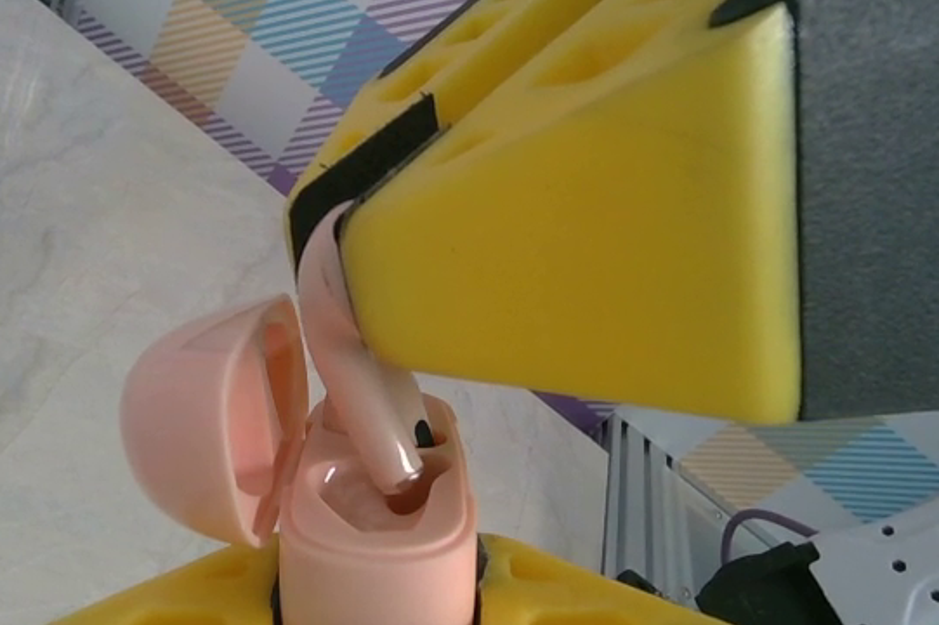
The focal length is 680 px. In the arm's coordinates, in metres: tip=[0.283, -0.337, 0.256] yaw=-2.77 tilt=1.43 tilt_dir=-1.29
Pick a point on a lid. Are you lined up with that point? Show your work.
Lid: at (216, 398)
Spot straight below the gripper: (379, 576)
Gap right in the picture ≈ -0.035 m
Gap up in the picture ≈ -0.009 m, ignoring height (the point only appears above the landing spot because of the viewpoint)
Picture right, in the arm's axes = (cos(yaw), sin(yaw)) = (cos(-2.77), sin(-2.77)) = (-0.932, -0.363)
Picture up, in the arm's axes = (-sin(yaw), cos(yaw)) = (0.363, -0.932)
Move = gap right * picture right + gap up * picture up = -0.035 * (-0.932, -0.363) + (-0.009) * (0.363, -0.932) = (0.029, 0.021) m
New position = tip + move = (0.283, -0.337) + (0.029, 0.021) = (0.312, -0.316) m
Length of the move = sqrt(0.029^2 + 0.021^2) = 0.036 m
Lined up (within 0.02 m)? 0.036 >= 0.02, so no
